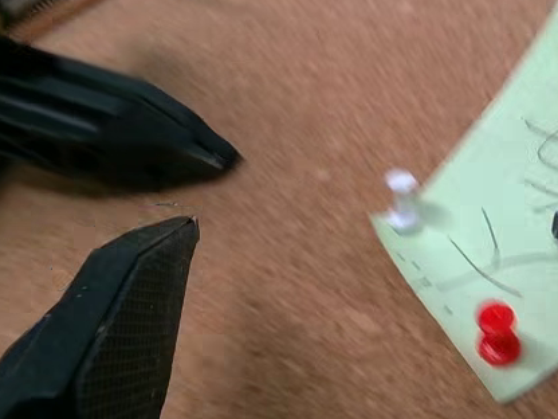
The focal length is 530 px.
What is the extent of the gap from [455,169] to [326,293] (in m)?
0.047

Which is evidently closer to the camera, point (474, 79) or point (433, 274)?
point (433, 274)

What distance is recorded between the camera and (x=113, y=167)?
0.494ft

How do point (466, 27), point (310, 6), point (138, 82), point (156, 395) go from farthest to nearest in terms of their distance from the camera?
point (310, 6)
point (466, 27)
point (138, 82)
point (156, 395)

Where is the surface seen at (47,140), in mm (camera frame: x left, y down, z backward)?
(61, -19, -145)

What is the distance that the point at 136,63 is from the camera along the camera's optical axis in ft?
0.687

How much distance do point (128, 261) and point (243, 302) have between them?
50 mm

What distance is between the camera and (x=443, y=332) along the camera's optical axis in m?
0.107

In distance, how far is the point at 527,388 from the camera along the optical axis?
0.095m

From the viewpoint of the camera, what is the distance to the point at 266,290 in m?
0.125

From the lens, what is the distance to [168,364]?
0.289 feet

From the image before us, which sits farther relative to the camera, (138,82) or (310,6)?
(310,6)

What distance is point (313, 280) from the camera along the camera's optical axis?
0.406 ft

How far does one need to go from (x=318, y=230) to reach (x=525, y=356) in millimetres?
55

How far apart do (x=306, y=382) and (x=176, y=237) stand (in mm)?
41

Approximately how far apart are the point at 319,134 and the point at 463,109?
0.042m

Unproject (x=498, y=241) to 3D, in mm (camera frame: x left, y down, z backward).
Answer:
(-50, 7, -116)

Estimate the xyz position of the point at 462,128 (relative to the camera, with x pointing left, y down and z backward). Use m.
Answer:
(-0.051, -0.022, -0.143)

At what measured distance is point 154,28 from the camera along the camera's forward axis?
8.89 inches

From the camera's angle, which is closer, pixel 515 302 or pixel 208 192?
pixel 515 302

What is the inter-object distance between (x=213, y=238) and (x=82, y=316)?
71 mm

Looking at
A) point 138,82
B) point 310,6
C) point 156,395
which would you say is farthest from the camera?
point 310,6

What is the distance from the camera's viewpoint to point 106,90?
0.147 metres
